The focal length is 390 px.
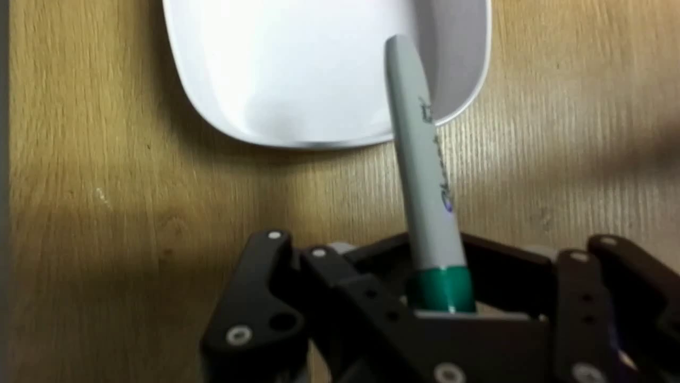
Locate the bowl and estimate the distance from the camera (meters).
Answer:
[298,80], 0.270 meters

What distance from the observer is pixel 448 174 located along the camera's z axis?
278 millimetres

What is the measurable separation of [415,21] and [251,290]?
0.247m

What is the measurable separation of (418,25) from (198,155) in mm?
179

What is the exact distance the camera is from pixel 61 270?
0.244 m

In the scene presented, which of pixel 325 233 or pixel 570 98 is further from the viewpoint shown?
pixel 570 98

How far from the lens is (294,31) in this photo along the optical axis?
0.272m

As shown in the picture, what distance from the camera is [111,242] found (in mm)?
248

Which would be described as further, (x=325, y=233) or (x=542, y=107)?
(x=542, y=107)

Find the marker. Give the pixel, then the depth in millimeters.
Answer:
(425, 169), 137 millimeters

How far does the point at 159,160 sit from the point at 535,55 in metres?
0.279

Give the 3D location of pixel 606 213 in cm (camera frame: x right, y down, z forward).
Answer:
(19.7, 1.6, 29.1)

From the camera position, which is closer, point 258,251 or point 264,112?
point 258,251

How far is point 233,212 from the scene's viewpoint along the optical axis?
0.259 m

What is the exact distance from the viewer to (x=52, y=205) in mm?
246

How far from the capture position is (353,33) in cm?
27.7

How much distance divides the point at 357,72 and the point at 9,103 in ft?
0.737

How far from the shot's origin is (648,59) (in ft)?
0.994

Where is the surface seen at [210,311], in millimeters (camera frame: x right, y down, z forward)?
(-86, 78, 253)
